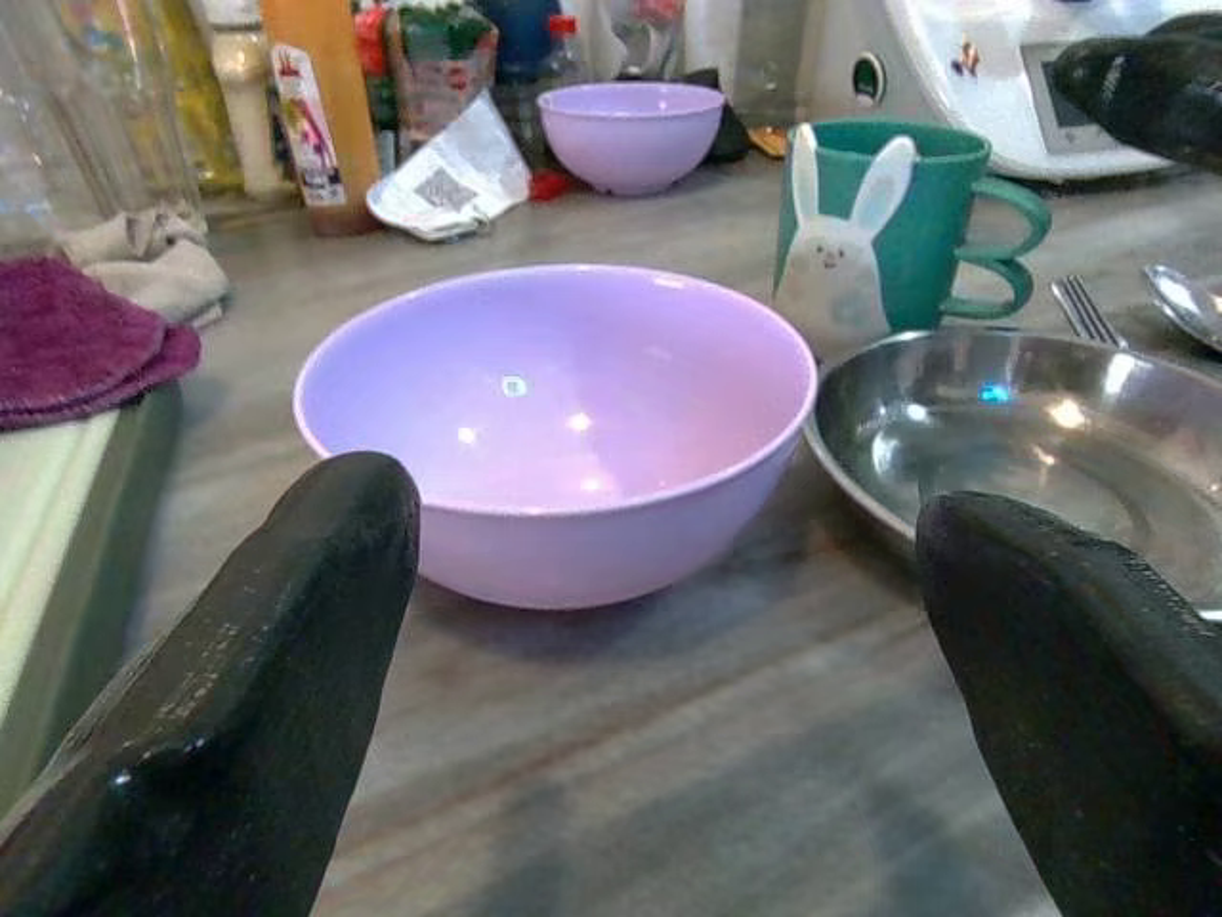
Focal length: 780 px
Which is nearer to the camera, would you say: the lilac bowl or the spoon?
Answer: the lilac bowl
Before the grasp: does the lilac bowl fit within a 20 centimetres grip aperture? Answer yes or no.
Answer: yes
